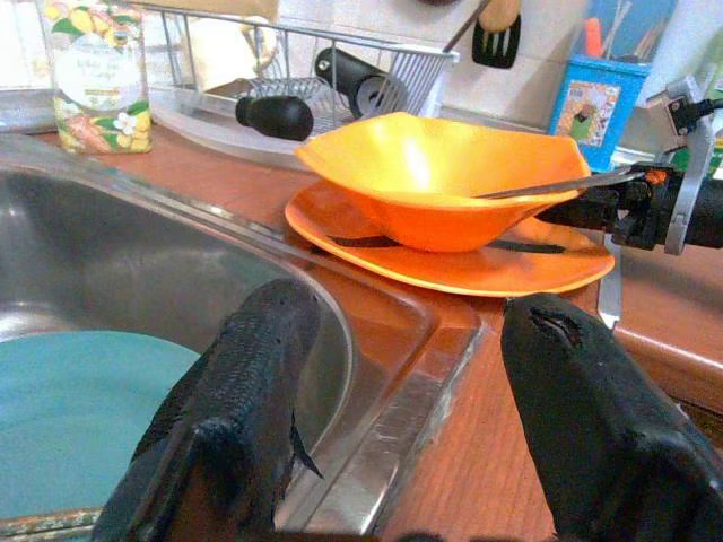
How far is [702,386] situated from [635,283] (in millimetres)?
88

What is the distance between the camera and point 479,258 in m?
0.317

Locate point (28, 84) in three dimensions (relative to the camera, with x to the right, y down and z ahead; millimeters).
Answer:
(-334, -190, 449)

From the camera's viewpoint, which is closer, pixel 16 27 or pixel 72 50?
pixel 72 50

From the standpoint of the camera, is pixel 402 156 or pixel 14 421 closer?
pixel 14 421

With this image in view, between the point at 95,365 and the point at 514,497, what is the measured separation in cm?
24.9

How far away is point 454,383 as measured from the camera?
0.208 meters

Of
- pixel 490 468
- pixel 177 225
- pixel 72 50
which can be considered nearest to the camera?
pixel 490 468

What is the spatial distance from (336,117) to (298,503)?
0.495 meters

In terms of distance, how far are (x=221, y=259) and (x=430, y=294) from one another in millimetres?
141

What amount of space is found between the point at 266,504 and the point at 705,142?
33.6 centimetres

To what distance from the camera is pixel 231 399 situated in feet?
0.202

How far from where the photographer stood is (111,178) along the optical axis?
13.83 inches

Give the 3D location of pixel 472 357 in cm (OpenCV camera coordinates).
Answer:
(5.5, 4.3, 23.1)

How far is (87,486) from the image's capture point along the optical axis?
0.747 feet

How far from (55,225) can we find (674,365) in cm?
45.2

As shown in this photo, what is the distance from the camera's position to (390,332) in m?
0.234

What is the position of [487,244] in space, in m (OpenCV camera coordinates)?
(0.089, -0.021, 0.330)

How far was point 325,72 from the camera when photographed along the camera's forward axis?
0.650m

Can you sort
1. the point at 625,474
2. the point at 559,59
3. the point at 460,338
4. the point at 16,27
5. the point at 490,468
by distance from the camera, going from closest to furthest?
the point at 625,474, the point at 490,468, the point at 460,338, the point at 16,27, the point at 559,59

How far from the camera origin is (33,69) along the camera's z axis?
0.449m

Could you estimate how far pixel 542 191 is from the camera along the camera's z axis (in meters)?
0.275

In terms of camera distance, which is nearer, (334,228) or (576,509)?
(576,509)
